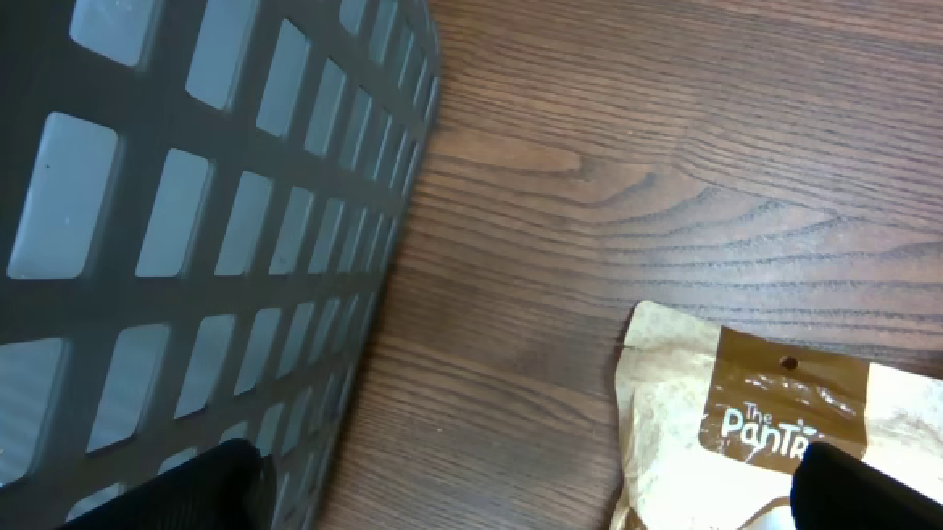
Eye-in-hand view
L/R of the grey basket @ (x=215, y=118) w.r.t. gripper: Left
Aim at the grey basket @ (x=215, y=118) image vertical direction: Up
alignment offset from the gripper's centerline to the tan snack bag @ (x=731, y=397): Right: 99 millimeters, down: 79 millimeters
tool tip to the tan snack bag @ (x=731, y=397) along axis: 123 millimeters
